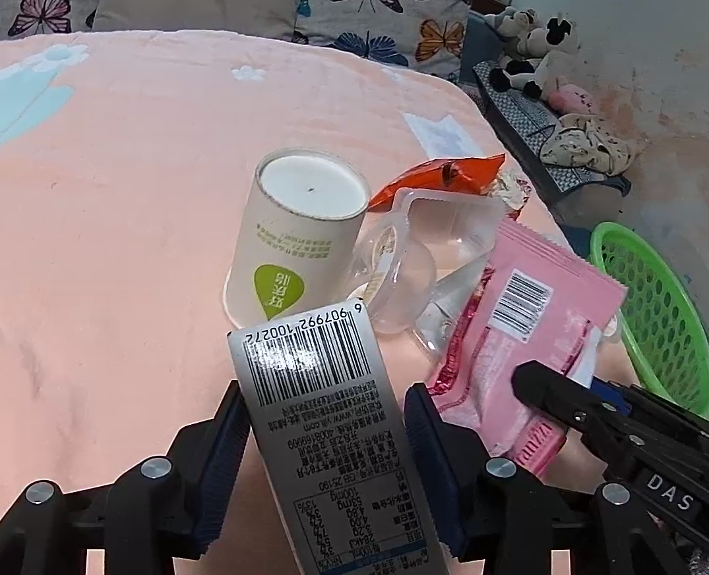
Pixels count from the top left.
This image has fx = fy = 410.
If I'm looking through this camera, how far away is the point at (x=558, y=344), in cm? A rough figure will do. Answer in JSON. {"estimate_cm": 18}
The point at (x=164, y=386) farther than the point at (x=321, y=473) by, in cm? A rough figure will do. Answer in JSON. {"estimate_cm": 7}
I'd like the distance from the camera to the point at (x=389, y=552). (in cm) A rough figure will do. Answer in JSON. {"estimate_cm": 10}
How do the point at (x=267, y=164) and the point at (x=132, y=178) compare, which is closer to the camera? Answer in JSON. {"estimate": "point at (x=267, y=164)"}
I'd like the distance from the camera to the point at (x=463, y=336). (in cm) A rough figure will do. Answer in JSON. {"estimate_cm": 20}
